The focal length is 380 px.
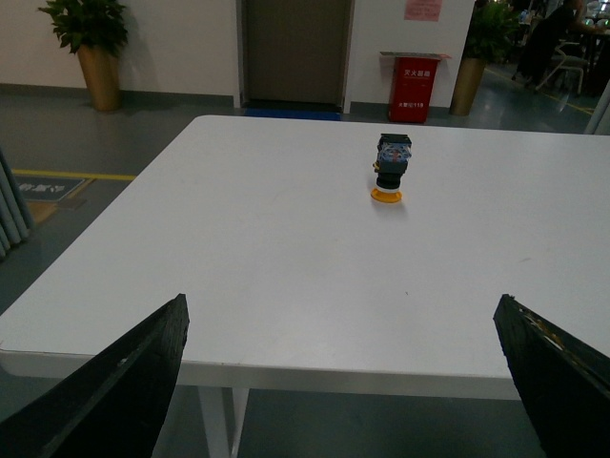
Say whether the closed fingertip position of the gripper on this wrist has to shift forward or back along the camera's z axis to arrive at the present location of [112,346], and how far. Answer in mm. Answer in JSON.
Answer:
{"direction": "back", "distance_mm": 23}

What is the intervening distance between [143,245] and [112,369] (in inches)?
12.98

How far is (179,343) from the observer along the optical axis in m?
0.095

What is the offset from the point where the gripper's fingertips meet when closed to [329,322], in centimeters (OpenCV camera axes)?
(1.0, 4.6, 19.0)

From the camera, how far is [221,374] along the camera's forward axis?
258 millimetres

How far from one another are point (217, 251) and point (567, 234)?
0.389 meters

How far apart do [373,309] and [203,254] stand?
16.9 cm

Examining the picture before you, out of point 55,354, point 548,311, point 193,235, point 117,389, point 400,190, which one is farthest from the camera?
point 400,190

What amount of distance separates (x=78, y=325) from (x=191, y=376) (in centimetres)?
9.7

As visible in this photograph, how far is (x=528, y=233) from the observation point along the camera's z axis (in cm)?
42.8

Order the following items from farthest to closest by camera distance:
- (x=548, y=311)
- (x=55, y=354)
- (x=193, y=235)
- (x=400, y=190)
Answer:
(x=400, y=190)
(x=193, y=235)
(x=548, y=311)
(x=55, y=354)

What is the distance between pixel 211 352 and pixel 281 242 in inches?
6.01

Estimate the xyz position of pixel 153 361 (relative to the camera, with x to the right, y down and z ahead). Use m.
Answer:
(-0.032, 0.027, 0.081)

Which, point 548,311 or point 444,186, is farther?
point 444,186

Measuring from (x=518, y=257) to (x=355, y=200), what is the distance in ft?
0.623

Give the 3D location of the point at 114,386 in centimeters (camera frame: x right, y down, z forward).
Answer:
(-3.4, 2.7, 6.8)

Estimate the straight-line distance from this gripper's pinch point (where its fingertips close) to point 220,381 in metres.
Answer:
0.191

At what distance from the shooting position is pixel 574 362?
2.90 inches

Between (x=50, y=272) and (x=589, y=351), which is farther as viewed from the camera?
(x=50, y=272)

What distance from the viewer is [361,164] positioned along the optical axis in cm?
58.4

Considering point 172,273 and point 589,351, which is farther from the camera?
point 172,273

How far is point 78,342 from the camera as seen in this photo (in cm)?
26.8

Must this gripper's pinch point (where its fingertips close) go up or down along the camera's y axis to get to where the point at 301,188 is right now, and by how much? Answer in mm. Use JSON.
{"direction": "up", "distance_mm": 83}

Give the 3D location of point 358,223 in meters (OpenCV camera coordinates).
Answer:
(0.061, -0.012, 0.430)

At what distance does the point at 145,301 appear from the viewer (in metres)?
0.306

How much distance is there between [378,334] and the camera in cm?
28.3

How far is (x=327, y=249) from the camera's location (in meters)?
0.381
